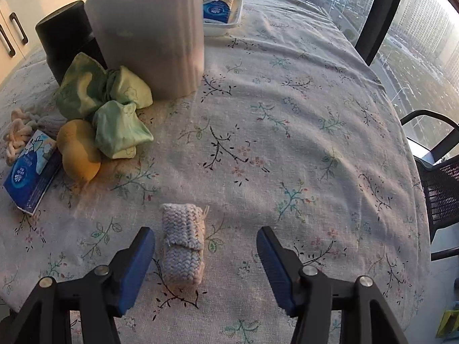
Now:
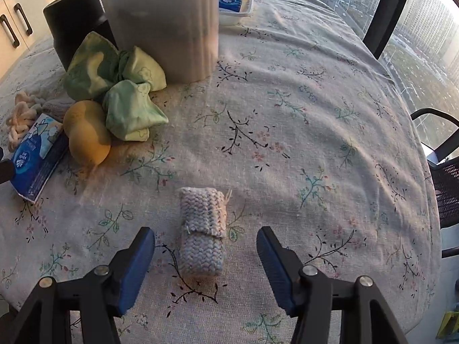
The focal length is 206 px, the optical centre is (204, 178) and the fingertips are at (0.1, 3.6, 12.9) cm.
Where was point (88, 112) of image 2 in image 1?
[79, 131]
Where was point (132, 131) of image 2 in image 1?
[119, 151]
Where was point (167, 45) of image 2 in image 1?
[153, 63]
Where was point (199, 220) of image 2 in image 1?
[178, 234]
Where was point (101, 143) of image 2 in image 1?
[91, 161]
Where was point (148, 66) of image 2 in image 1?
[134, 86]
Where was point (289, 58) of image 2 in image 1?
[275, 69]
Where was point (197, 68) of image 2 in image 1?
[182, 85]
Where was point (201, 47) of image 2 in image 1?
[185, 64]
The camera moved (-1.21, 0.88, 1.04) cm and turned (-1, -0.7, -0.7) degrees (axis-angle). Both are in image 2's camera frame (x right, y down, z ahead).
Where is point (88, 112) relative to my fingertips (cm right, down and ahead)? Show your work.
Same point in image 1: (79, 131)
Lens distortion: too large to triangulate
Depth ≈ 13.7 cm
Right of the camera ≈ -9.1 cm
Down from the camera ≈ -5.1 cm
Offset = (right, down, depth) - fingertips = (-9.1, -5.1, 13.7) - (0.1, 3.6, 12.9) = (-9.2, -8.7, 0.8) cm
Between the fingers? no
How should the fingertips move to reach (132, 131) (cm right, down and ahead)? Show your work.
Same point in image 1: (119, 151)
Lens distortion: small
Corrected for the turn = (119, 151) rotated by (1, 0.7, 0.7) degrees = (122, 146)
Parallax in y = 146 - 131 = 15 px
Pixels from centre = 146 - 178 = -32 px
Depth = (focal length * move down - pixels from centre * move ahead) / parallax = (206 * 0.88 - (-32) * 1.04) / 15 = (181.28 - (-33.28)) / 15 = 214.56 / 15 = 14.3 cm
Right of the camera ≈ -5.3 cm
Down from the camera ≈ -3.4 cm
Offset = (right, down, depth) - fingertips = (-5.3, -3.4, 14.3) - (0.1, 3.6, 12.9) = (-5.4, -7.0, 1.4) cm
Between the fingers? no
